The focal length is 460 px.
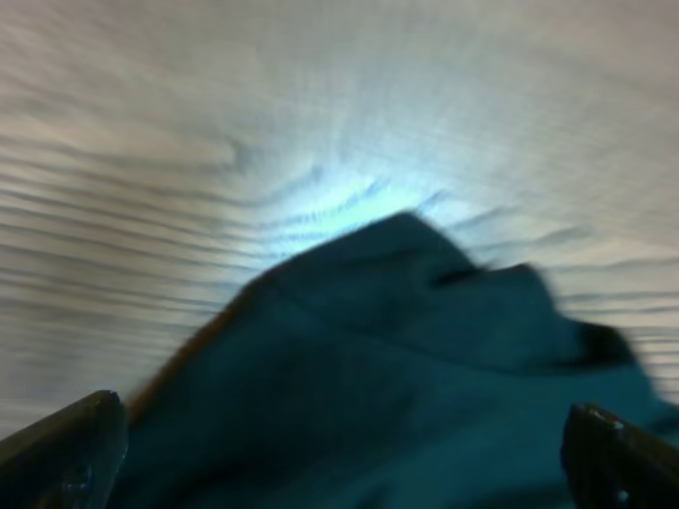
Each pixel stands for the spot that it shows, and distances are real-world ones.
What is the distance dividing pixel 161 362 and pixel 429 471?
13.7cm

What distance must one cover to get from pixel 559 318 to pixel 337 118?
0.154m

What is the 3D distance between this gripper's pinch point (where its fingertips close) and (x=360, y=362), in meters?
0.123

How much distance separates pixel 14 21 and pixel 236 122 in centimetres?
9.8

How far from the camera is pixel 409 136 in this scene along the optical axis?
0.227 metres

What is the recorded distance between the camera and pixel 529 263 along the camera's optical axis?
239 millimetres

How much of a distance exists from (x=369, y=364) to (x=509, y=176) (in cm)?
12.1

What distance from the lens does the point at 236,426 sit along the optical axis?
20.6 centimetres

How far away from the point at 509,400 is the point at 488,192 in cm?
10.7

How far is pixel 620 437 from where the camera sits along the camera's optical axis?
76mm

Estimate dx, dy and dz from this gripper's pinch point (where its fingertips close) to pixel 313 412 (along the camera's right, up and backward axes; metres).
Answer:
(-0.013, -0.039, -0.117)

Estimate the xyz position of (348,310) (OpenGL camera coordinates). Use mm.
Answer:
(4, -26, -215)

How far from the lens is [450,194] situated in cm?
23.1

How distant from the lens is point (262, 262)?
0.211m

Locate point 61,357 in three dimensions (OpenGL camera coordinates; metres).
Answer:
(-0.117, -0.043, -0.194)

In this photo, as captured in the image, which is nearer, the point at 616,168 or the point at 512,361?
the point at 512,361

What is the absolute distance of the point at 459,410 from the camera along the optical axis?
0.743 ft

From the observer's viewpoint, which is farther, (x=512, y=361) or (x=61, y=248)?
(x=512, y=361)

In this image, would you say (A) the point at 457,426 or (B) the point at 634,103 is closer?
(A) the point at 457,426

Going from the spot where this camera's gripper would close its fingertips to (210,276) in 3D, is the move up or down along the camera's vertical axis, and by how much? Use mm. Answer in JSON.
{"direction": "up", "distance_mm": 24}

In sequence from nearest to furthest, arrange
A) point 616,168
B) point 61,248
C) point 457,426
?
point 61,248 < point 457,426 < point 616,168

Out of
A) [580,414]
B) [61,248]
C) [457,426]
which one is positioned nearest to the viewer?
[580,414]

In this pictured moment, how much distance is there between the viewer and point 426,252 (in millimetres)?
224

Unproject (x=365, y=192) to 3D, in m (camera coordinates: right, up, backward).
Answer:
(0.013, 0.030, -0.222)

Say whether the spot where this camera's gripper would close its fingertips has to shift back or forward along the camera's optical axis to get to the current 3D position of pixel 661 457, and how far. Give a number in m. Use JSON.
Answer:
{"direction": "back", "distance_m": 0.028}

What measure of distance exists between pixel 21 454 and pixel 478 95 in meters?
0.234

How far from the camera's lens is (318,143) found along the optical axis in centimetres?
21.8
